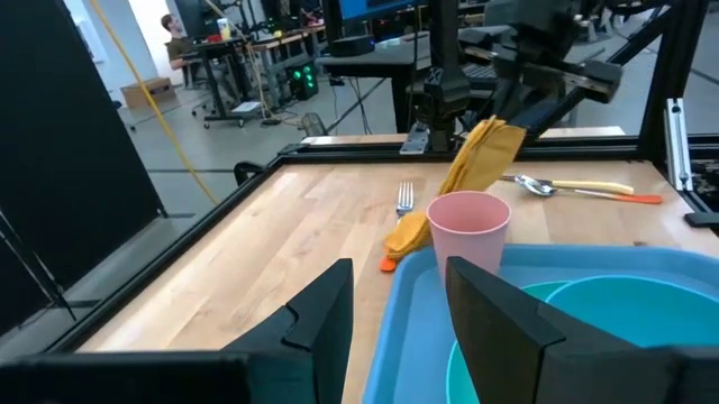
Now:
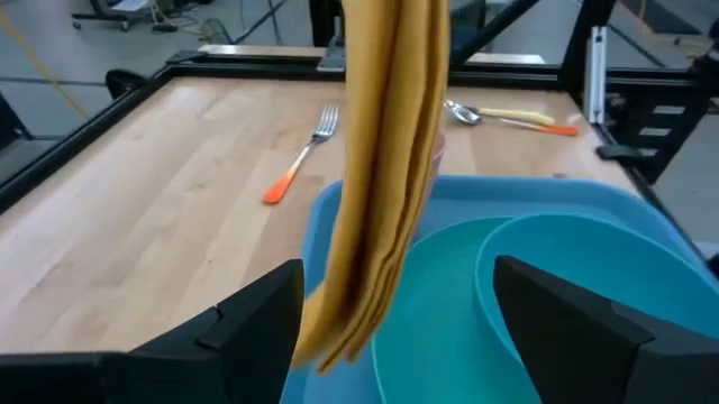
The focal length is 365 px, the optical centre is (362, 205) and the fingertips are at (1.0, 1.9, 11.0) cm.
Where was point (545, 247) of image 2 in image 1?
[611, 308]
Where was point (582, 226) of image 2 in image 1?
[648, 288]
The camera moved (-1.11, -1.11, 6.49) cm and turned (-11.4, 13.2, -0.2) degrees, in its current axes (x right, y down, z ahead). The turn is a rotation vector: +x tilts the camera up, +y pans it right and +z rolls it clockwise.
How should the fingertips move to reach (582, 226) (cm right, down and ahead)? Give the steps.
Same point in image 1: (648, 288)
Lens distortion: small
Without the rotation = (648, 288) rotated by (11.4, -13.2, 0.2) degrees = (527, 209)
Parallax in x = 527 - 582 = -55 px
Pixels from centre = 527 - 362 = 165 px
Depth = (focal length * move right - pixels from centre * move ahead) / parallax = (365 * (-1.11) - 165 * 6.49) / (-55) = (-405.15 - 1070.85) / (-55) = -1476 / (-55) = 26.8 cm
Right of the camera ~ 16.3 cm
Down from the camera ~ 1.5 cm
Offset = (right, down, depth) - fingertips = (16.3, 1.5, 26.8) - (1.0, 1.9, 11.0) = (15.3, -0.4, 15.8) cm
Between the fingers? no
